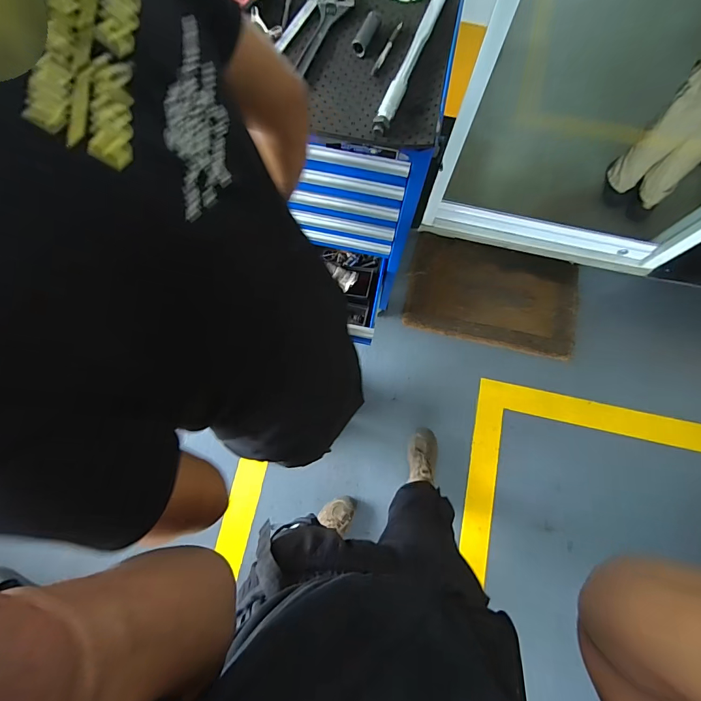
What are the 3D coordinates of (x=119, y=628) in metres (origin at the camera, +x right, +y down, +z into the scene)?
(-0.070, 0.085, 0.114)

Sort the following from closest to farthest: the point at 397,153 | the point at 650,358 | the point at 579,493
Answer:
the point at 397,153 → the point at 579,493 → the point at 650,358

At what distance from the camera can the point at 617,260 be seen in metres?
1.641

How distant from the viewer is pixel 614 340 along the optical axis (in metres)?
1.781

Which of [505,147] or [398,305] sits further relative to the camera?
[505,147]

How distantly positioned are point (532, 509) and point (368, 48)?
1563 mm

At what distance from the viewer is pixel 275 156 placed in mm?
513

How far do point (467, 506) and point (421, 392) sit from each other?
47.4 cm

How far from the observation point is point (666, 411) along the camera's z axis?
5.460ft

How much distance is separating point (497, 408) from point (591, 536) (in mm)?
524

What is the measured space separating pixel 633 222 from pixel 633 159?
294 millimetres

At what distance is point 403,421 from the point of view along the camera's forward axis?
1.618 metres

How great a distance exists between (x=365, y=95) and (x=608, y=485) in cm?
141.2

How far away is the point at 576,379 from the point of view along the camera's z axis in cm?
194.3

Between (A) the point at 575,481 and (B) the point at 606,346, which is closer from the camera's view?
(A) the point at 575,481

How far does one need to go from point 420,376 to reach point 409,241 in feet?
2.022

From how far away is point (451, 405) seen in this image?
157.4 cm

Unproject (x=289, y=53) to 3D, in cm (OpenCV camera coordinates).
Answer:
(-11.0, -53.8, 68.1)

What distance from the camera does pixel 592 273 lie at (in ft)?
5.678

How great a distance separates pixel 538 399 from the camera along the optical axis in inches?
59.40

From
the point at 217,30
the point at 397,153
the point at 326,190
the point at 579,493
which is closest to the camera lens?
the point at 217,30

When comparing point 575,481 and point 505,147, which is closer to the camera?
point 575,481

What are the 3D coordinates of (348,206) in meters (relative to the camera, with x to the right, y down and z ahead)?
(-0.005, -0.329, 0.859)
